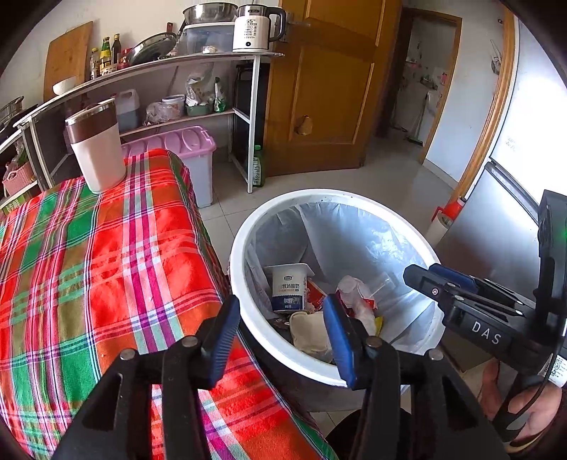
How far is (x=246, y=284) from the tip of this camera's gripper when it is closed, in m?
0.055

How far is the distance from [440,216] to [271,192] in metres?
0.880

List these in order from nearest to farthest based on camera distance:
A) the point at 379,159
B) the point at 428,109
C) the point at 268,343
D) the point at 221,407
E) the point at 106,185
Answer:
the point at 221,407 → the point at 268,343 → the point at 106,185 → the point at 379,159 → the point at 428,109

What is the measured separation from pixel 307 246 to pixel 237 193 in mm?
888

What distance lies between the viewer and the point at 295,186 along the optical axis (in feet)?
4.067

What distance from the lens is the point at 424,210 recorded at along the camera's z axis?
1.301 m

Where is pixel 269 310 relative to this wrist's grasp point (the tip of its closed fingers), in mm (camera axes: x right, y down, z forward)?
(-14, 51, 138)

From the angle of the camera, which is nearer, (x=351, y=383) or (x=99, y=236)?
(x=351, y=383)

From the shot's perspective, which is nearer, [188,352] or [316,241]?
[188,352]

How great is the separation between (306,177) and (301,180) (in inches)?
2.36

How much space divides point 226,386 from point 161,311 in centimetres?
8.0

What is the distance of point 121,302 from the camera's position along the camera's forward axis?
5.85 inches

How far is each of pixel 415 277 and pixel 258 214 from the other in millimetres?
172

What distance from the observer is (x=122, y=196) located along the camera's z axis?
0.802ft

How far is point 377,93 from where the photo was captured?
1070 millimetres

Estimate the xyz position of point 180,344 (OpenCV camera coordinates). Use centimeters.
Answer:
(-3.8, 3.8, 7.0)

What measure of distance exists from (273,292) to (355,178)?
135.3cm

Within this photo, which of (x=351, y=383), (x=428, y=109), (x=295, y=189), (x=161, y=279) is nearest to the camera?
(x=351, y=383)

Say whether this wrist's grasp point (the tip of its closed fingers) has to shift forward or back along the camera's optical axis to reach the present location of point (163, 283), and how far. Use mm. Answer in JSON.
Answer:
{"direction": "forward", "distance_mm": 38}

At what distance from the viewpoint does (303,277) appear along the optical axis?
294 mm

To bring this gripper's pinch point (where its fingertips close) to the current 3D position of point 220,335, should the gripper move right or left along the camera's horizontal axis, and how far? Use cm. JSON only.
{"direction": "left", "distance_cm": 2.4}

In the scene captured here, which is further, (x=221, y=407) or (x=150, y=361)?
(x=221, y=407)

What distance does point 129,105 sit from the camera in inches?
27.93

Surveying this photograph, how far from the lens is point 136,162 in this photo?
30.9 centimetres

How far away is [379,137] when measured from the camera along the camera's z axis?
2.375 metres

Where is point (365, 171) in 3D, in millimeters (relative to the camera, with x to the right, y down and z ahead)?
(662, -560, 1532)

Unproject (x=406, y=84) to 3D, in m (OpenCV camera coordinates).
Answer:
(1.704, -2.159, 1.981)
